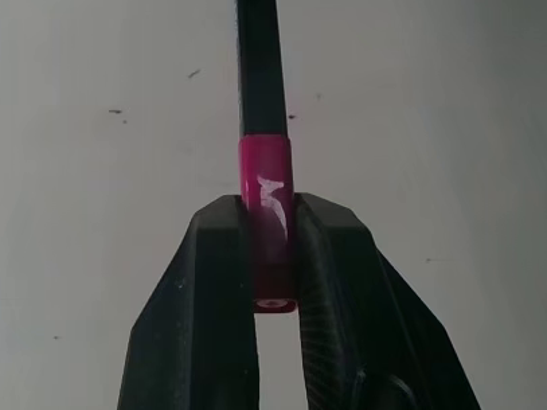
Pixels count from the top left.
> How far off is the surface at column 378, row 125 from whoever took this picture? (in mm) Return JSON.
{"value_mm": 179}
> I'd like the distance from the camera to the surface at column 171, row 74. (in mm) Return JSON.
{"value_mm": 208}
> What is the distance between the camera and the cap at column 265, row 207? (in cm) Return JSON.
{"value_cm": 9.6}
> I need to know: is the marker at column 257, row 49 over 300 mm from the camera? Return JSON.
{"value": false}
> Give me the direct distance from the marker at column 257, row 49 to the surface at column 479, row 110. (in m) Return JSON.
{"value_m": 0.096}
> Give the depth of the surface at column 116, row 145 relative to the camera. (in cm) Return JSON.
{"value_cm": 19.5}
